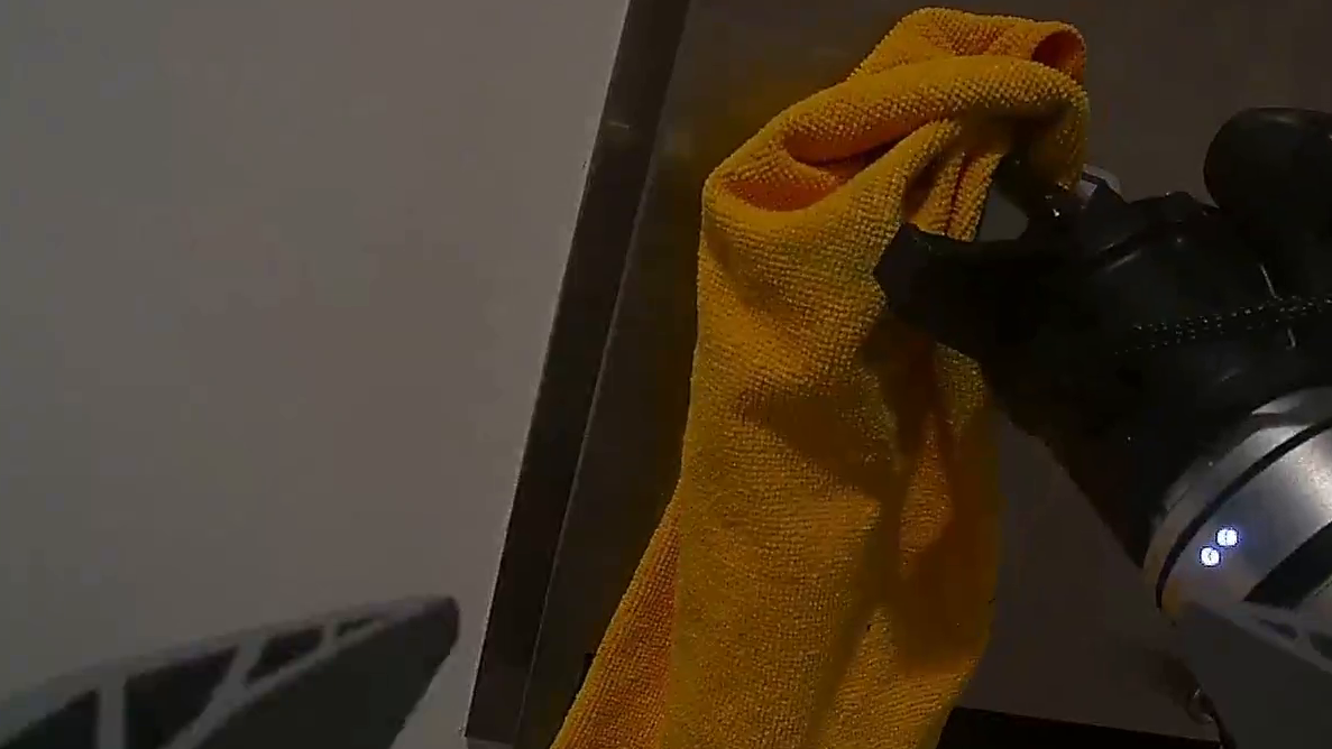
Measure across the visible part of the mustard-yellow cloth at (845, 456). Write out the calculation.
Physical span ≈ 9.8 cm
Edge pixels: (689, 413), (996, 499)
Span in pixels = √((996 - 689)² + (499 - 413)²) = 319 px
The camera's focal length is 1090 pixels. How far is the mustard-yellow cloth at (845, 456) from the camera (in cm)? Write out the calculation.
Depth = focal length · physical span / span in pixels = 1090 · 9.8 / 319 = 33.5 cm
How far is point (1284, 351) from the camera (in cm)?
24.8
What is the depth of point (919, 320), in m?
0.280
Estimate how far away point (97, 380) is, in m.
0.383
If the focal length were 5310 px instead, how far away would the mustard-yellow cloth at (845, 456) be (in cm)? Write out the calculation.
Depth = focal length · physical span / span in pixels = 5310 · 9.8 / 319 = 163.1 cm
